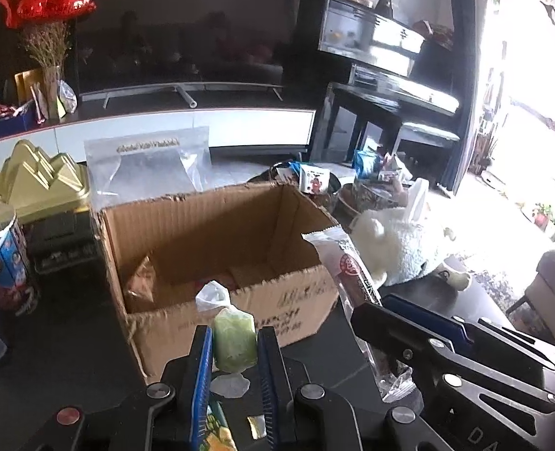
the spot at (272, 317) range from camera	28 centimeters
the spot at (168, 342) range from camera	22 centimeters
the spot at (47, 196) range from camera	35 centimeters
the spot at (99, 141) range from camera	38 centimeters
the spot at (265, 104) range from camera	148 centimeters
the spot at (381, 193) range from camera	61 centimeters
